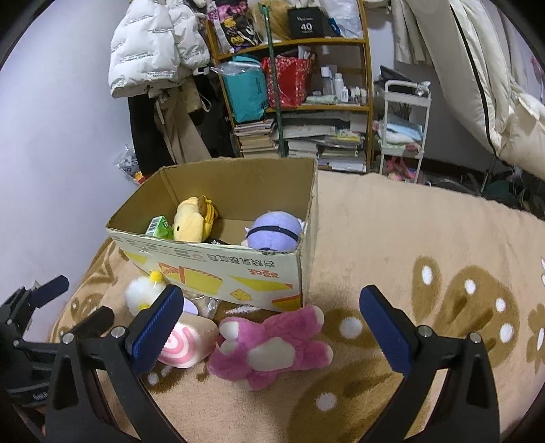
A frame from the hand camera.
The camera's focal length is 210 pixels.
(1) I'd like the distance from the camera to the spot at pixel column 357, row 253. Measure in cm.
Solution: 26.8 centimeters
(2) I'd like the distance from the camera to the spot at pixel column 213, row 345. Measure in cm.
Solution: 18.1 centimeters
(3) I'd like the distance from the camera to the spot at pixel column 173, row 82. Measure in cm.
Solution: 73.9 centimeters
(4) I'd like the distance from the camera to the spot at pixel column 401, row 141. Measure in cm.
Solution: 68.2 centimeters
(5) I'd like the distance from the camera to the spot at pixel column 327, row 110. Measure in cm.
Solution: 87.9 centimeters
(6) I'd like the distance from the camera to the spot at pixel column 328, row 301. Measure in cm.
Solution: 22.8 centimeters
